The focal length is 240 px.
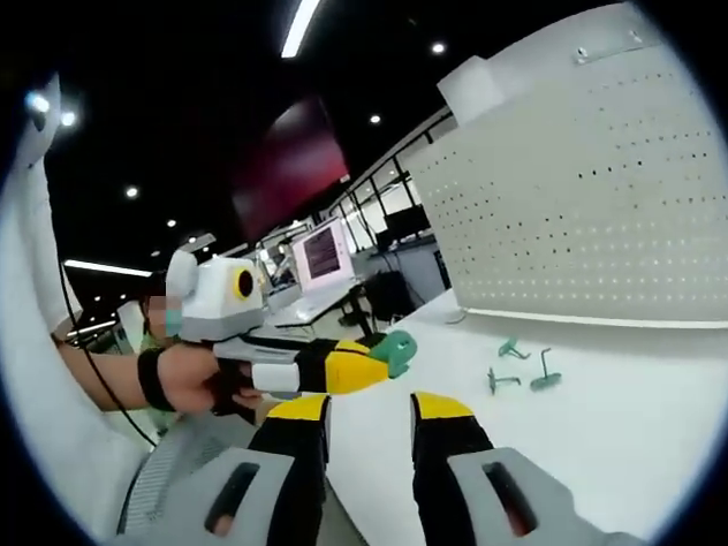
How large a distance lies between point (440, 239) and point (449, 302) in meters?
0.205

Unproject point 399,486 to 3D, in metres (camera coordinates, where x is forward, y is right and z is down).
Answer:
(0.180, 0.035, 0.223)

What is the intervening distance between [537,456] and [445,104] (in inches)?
164.95

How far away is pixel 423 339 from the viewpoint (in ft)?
1.651

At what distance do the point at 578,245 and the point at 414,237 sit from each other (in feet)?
9.104

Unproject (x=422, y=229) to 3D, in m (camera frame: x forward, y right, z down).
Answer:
(3.060, 0.749, -0.562)

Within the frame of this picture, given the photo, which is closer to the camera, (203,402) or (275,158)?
(203,402)

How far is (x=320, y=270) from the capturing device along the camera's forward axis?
3.015ft

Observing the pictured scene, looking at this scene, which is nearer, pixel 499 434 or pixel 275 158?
pixel 499 434

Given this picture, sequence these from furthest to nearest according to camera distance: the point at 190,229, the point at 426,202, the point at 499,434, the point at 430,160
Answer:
the point at 190,229, the point at 426,202, the point at 430,160, the point at 499,434

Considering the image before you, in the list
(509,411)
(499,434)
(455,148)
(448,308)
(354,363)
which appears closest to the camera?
(354,363)

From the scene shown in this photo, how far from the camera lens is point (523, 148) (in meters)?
0.270

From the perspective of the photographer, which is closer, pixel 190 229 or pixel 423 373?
pixel 423 373

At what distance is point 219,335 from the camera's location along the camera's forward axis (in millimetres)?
153

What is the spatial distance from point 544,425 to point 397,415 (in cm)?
20.2

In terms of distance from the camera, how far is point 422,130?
3.553 metres

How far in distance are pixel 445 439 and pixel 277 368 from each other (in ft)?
0.375

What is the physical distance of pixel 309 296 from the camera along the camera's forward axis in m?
0.935

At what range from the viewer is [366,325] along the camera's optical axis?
99.3cm

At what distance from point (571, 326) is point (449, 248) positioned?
0.304 meters

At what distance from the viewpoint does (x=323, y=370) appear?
150 millimetres

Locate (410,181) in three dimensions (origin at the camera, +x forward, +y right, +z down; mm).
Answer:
(4470, 900, -1794)

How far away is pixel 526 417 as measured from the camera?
0.632ft
